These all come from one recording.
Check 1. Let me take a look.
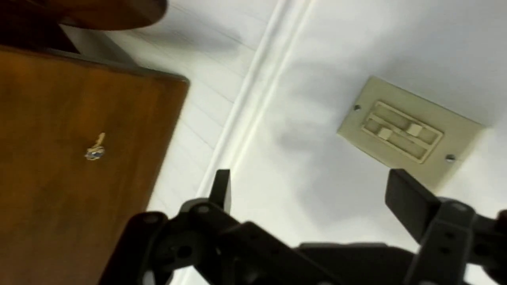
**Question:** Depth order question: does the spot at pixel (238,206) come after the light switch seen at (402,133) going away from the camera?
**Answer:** Yes.

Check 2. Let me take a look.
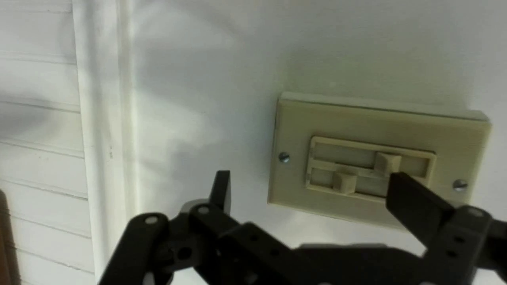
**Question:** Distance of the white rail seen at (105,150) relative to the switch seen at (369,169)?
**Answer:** 229 millimeters.

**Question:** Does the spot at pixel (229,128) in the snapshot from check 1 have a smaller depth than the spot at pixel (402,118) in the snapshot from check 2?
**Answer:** No.

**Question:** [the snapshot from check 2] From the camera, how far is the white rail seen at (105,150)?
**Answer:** 269 millimeters.

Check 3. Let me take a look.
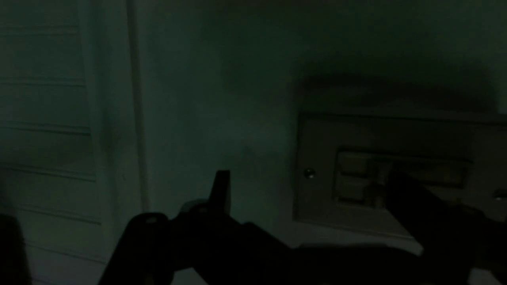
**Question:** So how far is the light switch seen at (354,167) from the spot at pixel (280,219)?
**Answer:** 95 millimeters.

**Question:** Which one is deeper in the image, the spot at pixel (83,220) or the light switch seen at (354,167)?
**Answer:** The spot at pixel (83,220).

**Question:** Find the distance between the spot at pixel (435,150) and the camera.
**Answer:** 154 millimeters.

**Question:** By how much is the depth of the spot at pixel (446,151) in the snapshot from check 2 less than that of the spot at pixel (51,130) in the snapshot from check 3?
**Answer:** 117 millimeters.

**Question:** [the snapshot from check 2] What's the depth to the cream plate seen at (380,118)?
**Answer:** 161 millimeters.

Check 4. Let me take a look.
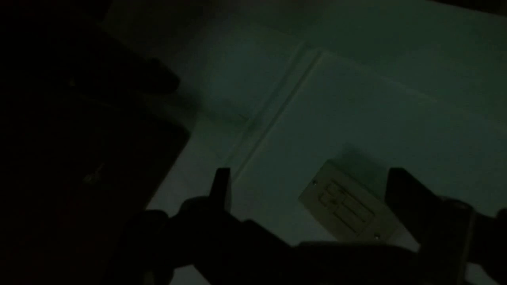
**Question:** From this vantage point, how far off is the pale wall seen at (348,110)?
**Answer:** 421 millimeters.

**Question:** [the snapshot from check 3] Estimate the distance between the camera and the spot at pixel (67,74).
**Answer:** 253 millimeters.

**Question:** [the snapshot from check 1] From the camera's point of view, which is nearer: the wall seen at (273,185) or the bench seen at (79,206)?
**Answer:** The wall.

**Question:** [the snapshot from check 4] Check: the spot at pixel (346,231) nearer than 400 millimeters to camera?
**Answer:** Yes.

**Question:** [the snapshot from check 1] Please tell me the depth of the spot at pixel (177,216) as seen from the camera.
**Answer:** 120 millimeters.

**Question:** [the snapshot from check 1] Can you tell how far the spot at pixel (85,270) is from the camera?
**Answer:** 639 millimeters.

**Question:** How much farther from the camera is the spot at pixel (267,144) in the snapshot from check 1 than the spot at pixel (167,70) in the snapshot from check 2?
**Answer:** 207 millimeters.

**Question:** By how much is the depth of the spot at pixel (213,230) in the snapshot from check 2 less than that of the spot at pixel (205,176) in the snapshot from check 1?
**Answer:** 435 millimeters.

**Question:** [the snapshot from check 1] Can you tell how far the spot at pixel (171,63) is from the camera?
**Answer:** 581 millimeters.

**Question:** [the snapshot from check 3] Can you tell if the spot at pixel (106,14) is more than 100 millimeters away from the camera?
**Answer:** Yes.

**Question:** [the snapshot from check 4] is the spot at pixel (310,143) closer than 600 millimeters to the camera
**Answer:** Yes.

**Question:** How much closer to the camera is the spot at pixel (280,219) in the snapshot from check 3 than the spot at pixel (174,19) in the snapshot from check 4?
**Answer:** 512 millimeters.

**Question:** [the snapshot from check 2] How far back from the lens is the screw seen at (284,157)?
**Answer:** 183 millimeters.

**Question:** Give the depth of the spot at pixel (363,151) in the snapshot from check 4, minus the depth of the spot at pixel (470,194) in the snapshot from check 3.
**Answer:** 242 millimeters.

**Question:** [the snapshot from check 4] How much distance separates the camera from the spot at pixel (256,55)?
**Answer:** 551 millimeters.

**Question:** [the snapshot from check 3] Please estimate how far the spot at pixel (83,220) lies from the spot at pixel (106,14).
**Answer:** 200 millimeters.

